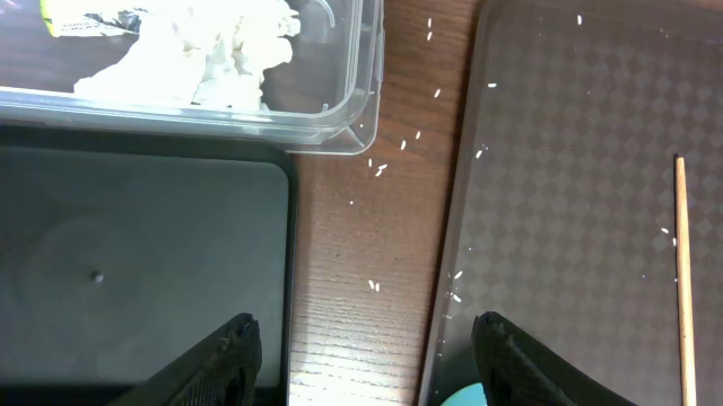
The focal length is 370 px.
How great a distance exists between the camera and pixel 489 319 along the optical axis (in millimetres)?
88

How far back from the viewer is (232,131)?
210 mm

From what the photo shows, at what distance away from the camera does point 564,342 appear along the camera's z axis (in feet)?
0.899

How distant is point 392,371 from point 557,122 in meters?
0.220

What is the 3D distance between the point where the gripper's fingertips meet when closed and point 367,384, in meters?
0.193

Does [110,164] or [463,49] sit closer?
[110,164]

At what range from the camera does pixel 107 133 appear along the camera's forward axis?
0.744 ft

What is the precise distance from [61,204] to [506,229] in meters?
0.303

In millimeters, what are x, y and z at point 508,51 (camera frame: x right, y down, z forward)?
(106, -111, 266)

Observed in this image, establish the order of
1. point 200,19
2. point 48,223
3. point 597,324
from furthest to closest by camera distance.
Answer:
point 597,324 → point 48,223 → point 200,19

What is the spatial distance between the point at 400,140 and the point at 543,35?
0.436 ft

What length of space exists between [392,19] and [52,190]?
25.5cm

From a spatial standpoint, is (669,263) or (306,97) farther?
(669,263)

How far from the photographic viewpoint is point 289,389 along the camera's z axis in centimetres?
25.7

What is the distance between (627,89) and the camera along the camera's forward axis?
276 mm

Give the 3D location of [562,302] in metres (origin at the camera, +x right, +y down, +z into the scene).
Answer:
(0.149, 0.075, 0.273)

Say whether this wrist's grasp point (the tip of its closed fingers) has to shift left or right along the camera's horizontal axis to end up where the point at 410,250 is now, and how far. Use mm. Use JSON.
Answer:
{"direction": "right", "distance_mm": 35}

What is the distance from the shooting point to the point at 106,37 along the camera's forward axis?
23.6cm

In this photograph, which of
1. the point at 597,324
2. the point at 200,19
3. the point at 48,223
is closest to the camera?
the point at 200,19

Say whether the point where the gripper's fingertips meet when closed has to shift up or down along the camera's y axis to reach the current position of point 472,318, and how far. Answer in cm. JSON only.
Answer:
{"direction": "down", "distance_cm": 5.1}

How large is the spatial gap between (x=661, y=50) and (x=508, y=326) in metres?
0.313

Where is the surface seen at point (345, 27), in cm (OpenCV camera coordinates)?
(-1.3, -12.1, 25.2)

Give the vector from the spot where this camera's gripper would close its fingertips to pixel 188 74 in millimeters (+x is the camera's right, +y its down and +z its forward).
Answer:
(-81, -94, 76)

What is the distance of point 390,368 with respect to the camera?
264mm

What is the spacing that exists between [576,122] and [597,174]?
4.2 centimetres

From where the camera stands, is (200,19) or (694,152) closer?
(200,19)

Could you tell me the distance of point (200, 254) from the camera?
0.809 ft
